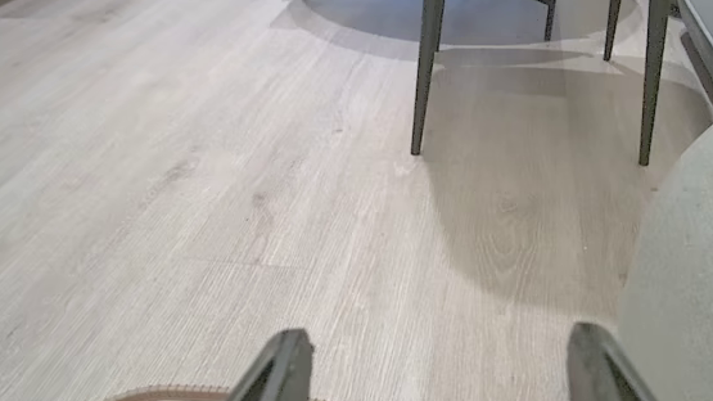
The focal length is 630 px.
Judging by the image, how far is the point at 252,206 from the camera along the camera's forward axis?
966 millimetres

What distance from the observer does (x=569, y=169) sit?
980 millimetres

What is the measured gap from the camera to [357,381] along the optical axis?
67.3cm

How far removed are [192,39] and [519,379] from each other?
1212 mm

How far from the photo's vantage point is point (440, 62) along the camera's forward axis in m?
1.363

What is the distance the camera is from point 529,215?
0.889 metres

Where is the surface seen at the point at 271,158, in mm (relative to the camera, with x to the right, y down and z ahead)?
(-137, -69, 1080)

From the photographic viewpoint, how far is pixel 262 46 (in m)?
1.504

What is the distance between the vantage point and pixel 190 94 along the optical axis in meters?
1.309

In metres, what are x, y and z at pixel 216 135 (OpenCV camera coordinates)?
(-0.243, -0.114, 1.163)

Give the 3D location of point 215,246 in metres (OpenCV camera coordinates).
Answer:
(-0.191, 0.063, 0.896)

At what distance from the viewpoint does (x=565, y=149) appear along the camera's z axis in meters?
1.028

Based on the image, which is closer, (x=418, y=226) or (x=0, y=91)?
(x=418, y=226)

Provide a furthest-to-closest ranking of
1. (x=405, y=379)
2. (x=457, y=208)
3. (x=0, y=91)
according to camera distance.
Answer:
(x=0, y=91) → (x=457, y=208) → (x=405, y=379)

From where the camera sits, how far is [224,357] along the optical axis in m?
0.719

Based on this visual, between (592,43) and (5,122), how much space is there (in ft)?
3.954

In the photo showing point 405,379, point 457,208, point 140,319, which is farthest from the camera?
point 457,208

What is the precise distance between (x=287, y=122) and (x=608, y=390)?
43.92 inches

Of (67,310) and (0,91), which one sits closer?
(67,310)

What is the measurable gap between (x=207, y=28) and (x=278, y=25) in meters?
0.168

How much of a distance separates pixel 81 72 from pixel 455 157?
2.817 feet

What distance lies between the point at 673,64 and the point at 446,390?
0.994 meters
